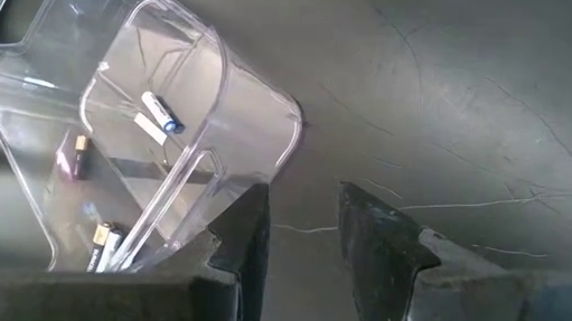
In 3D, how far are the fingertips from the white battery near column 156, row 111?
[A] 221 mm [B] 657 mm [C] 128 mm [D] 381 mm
[A] 221 mm
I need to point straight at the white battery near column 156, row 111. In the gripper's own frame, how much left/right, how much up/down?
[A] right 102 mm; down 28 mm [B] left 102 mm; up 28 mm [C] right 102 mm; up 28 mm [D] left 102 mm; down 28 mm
[D] left 102 mm; down 28 mm
